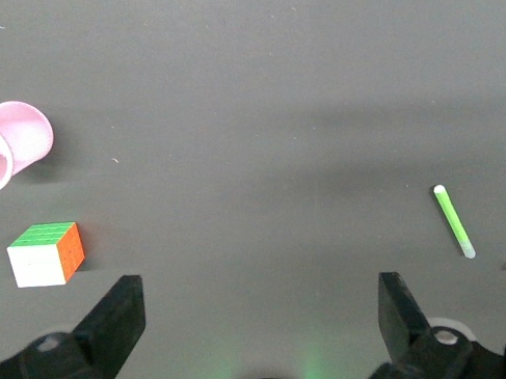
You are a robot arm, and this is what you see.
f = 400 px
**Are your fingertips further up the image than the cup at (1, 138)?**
no

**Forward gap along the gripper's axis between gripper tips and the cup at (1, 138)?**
10.2in

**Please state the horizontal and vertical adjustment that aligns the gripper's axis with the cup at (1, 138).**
left: 11.4in, then up: 1.9in

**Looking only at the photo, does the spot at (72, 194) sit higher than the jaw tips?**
yes

